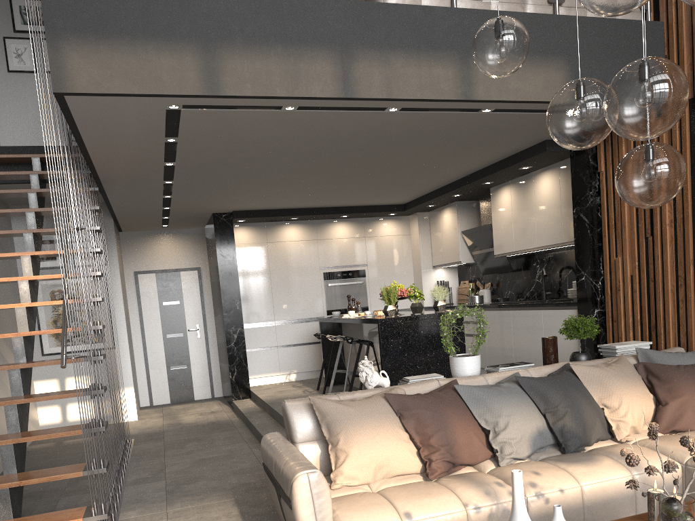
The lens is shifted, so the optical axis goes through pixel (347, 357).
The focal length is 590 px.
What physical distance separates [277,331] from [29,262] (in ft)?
12.9

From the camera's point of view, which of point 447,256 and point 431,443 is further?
point 447,256

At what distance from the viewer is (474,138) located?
16.8ft

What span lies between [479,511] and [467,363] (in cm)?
141

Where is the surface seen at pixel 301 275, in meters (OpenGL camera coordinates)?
(-0.67, 1.19, -8.61)

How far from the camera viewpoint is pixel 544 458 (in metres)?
3.35

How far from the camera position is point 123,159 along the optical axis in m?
4.83

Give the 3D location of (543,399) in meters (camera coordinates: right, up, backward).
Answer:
(1.17, -0.25, -3.53)

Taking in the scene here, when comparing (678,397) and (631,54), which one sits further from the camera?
(631,54)

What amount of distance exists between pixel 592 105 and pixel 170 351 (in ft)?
26.3

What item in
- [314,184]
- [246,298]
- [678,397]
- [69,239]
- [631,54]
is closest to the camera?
[678,397]

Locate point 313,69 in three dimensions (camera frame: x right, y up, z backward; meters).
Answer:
(-0.22, 1.81, -3.73)

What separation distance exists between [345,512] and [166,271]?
7152 mm

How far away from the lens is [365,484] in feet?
10.3

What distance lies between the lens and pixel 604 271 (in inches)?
213

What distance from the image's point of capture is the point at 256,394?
7.69 metres

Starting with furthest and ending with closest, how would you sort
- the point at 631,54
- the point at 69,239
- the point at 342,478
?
the point at 631,54 → the point at 69,239 → the point at 342,478

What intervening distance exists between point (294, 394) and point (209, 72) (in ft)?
14.5

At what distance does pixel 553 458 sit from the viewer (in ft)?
10.9

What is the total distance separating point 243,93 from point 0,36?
5.52m

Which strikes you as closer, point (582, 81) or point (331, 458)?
point (582, 81)

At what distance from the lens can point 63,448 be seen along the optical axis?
259 inches

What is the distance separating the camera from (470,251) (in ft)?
26.6
